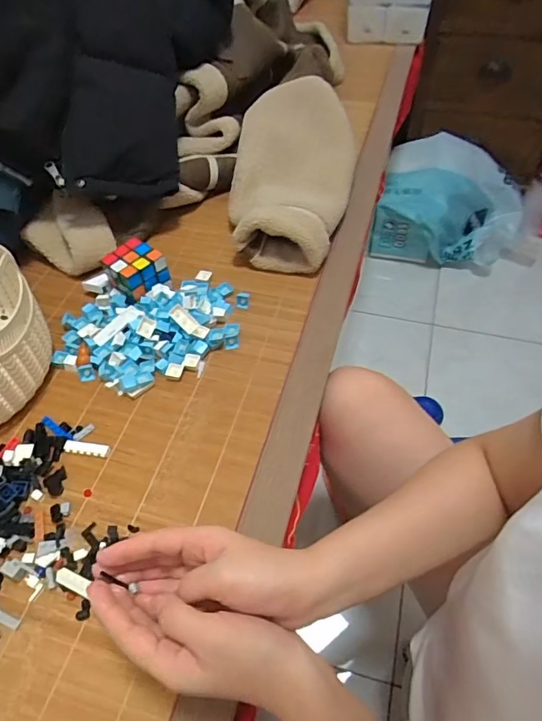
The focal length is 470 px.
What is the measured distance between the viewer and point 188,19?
31.30 inches

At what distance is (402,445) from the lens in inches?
20.57

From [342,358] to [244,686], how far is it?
3.066 feet

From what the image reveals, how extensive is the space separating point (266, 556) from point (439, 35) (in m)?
1.284

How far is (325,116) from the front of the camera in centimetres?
80.6

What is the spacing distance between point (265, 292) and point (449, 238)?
3.040ft

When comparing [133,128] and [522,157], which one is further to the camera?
[522,157]

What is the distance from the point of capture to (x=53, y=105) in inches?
24.33

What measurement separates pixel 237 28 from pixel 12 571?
0.904 meters

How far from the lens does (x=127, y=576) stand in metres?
0.349

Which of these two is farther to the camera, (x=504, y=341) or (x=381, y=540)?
(x=504, y=341)

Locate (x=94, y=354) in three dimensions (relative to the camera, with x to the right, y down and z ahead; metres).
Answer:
(-0.213, -0.007, 0.574)

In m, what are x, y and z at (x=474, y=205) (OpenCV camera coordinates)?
(0.590, -0.448, 1.365)

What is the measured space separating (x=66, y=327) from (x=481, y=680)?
57.0 centimetres

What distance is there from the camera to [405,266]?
135.7 cm

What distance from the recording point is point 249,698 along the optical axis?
11.31 inches

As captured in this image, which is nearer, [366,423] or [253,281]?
[366,423]

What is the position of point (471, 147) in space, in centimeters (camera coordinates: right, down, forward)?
(58.3, -61.7, 137.7)

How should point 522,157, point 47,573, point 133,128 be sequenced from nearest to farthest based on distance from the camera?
point 47,573
point 133,128
point 522,157

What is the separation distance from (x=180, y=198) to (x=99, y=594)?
0.576m

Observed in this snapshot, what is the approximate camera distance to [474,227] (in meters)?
1.466

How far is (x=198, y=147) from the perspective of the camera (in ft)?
2.523

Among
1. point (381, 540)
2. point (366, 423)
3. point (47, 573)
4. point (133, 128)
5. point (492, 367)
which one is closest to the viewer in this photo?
point (381, 540)
